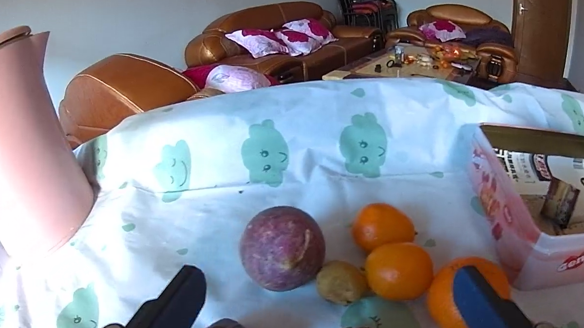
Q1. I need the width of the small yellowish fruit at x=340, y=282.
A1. 29 millimeters

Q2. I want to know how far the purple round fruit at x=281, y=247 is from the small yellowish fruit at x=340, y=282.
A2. 37 millimeters

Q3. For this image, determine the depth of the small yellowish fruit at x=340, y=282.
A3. 157 millimeters

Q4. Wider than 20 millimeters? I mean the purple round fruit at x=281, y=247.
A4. yep

